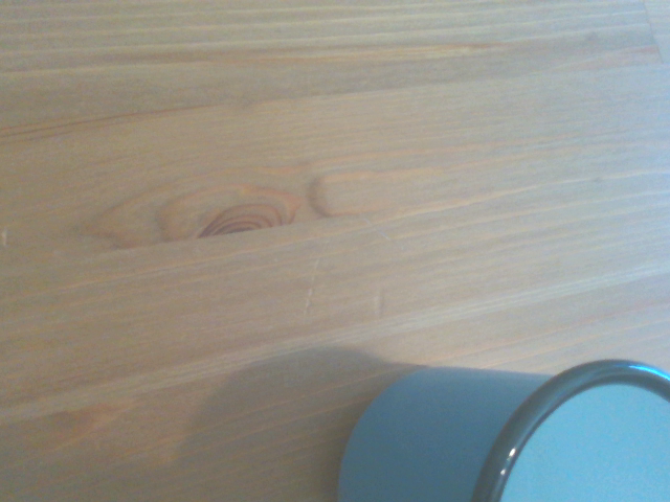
closer to camera: the spot at column 75, row 107 or the spot at column 539, row 183? Answer in JSON.
Answer:
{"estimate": "spot at column 75, row 107"}
closer to camera: the spot at column 200, row 425 or the spot at column 593, row 119? Answer in JSON.
Answer:
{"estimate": "spot at column 200, row 425"}
Range to the spot at column 442, row 249 (inches)? Answer in JSON.
Answer:
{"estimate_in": 9.5}
